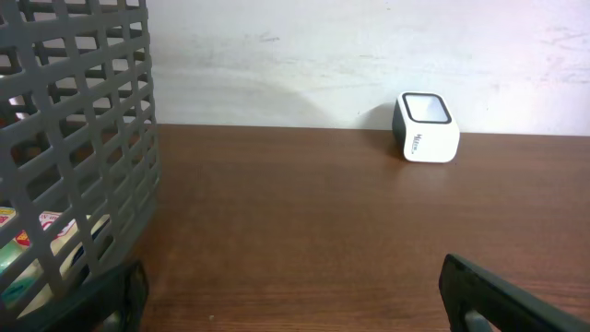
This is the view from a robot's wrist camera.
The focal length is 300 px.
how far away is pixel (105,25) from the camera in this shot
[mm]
217
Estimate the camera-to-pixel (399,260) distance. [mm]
329
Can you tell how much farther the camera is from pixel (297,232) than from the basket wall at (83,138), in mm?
154
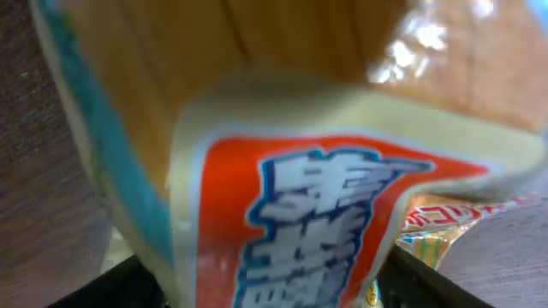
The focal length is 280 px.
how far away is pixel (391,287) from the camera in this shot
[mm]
82
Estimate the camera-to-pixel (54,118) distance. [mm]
97
